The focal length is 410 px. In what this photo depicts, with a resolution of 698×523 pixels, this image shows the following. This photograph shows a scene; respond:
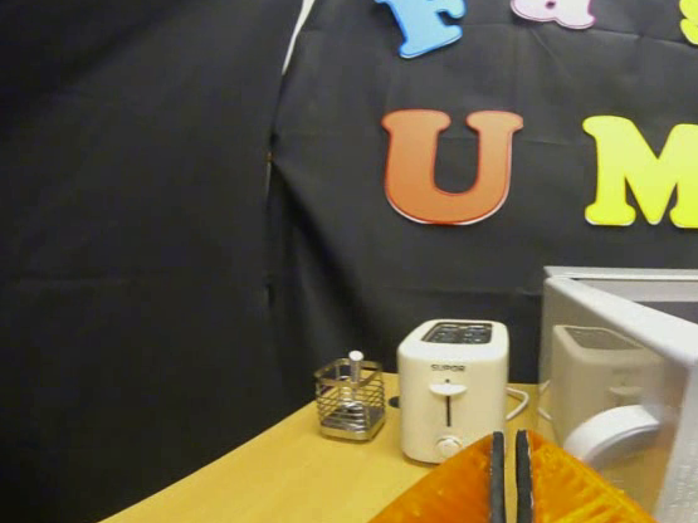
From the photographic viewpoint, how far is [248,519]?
281 millimetres

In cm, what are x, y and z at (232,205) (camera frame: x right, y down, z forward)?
(-25.7, -12.7, 82.9)

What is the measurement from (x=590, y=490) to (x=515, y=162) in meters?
0.785

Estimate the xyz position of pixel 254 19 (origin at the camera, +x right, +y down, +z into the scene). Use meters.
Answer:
(-0.300, -0.621, 0.790)

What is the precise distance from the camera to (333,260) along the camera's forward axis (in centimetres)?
86.6

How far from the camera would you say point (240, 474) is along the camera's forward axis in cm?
36.2

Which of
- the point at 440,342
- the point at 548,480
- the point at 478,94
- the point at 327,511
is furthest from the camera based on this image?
the point at 478,94

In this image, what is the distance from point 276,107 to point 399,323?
0.625 m

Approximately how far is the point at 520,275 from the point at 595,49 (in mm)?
637

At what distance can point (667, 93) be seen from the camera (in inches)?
24.40

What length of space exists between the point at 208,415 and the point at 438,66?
38.80 inches

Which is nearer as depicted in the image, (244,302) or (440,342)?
(440,342)

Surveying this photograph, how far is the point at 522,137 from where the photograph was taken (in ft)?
2.451

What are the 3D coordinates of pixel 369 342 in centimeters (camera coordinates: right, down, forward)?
(3.7, 19.6, 86.0)

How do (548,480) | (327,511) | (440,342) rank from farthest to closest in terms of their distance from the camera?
(440,342) > (327,511) > (548,480)

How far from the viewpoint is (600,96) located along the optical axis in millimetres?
684

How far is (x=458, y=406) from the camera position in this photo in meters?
0.361

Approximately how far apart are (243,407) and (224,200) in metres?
0.483

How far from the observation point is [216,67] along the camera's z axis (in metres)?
0.754

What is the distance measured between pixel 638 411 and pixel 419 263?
2.317 ft

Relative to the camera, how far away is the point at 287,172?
2.946 feet

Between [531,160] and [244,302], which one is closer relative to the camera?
[531,160]
